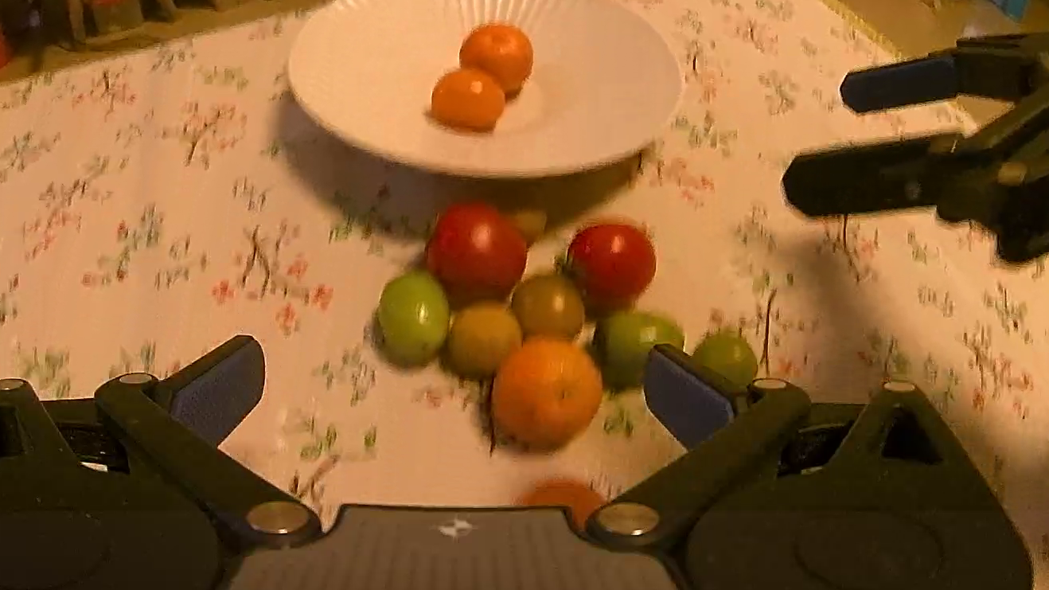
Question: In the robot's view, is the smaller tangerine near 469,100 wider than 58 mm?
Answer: no

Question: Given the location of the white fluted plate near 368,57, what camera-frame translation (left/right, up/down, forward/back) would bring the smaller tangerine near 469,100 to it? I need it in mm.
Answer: 57 mm left, then 32 mm up, then 33 mm forward

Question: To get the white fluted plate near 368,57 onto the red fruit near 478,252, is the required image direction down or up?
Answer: down

